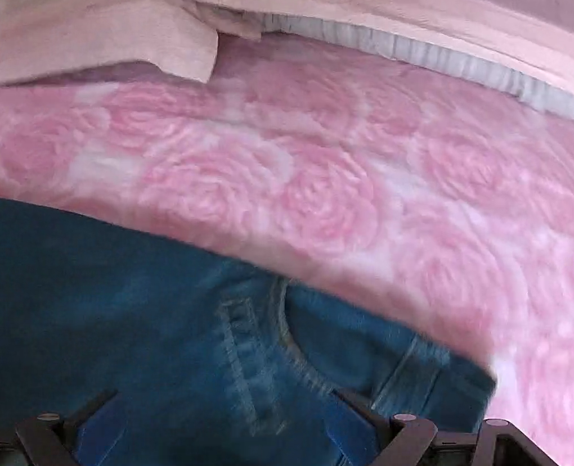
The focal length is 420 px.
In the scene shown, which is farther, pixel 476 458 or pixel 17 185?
pixel 17 185

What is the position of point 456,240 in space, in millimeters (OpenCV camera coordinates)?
(147, 3, 343)

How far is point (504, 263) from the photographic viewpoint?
334mm

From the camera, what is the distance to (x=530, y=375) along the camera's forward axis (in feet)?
0.92

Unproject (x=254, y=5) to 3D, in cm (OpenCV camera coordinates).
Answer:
(-2.5, -24.1, 39.4)

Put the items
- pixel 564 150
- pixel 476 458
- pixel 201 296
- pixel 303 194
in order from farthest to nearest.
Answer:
pixel 564 150
pixel 303 194
pixel 201 296
pixel 476 458

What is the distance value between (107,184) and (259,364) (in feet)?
0.73

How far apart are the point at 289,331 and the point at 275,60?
32.3cm

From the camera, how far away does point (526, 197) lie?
0.38 metres

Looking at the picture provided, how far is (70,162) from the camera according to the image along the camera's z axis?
14.95 inches

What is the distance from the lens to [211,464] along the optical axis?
233mm

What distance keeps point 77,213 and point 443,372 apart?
320 millimetres

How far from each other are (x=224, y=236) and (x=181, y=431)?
158 mm

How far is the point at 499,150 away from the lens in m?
0.41

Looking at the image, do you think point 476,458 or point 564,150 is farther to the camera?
point 564,150

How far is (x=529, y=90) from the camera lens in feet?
1.36

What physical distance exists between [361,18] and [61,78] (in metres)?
0.36

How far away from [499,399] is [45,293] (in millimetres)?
364

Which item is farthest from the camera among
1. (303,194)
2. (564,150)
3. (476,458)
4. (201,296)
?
(564,150)

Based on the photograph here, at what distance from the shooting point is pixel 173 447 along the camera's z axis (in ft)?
0.78

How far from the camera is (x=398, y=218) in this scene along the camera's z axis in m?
0.35

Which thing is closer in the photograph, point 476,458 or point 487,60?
point 476,458

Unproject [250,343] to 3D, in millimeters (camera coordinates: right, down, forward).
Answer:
(-25, 75, 278)
